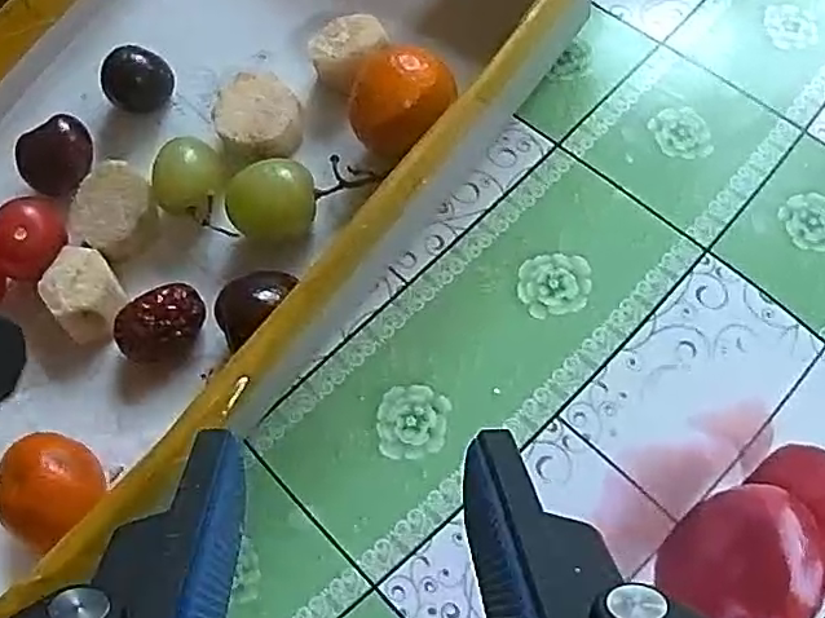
Side to side, the width of the green tomato at pixel <272, 202> is about 2.9 centimetres.
The actual distance between the tangerine at pixel <49, 481> and the green tomato at pixel <272, 202> is close to 10.6 centimetres.
From the look of it, the tangerine at pixel <49, 481> is 21.1 centimetres from the camera.
